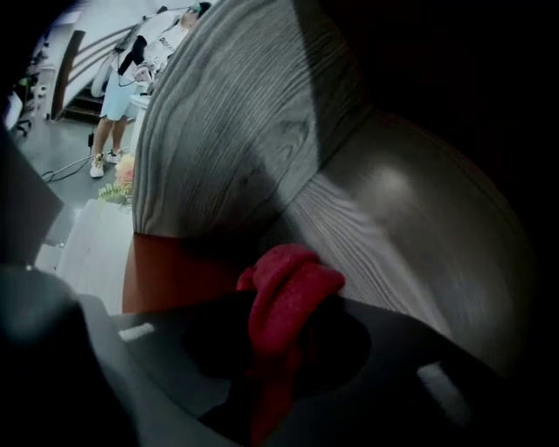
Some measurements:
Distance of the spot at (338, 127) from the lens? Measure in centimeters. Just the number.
9
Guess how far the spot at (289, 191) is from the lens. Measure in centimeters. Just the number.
13
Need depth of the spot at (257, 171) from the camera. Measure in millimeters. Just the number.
94
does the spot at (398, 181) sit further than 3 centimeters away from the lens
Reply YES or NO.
YES
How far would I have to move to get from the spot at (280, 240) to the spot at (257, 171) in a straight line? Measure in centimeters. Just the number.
8
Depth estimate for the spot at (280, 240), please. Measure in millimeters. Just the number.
142
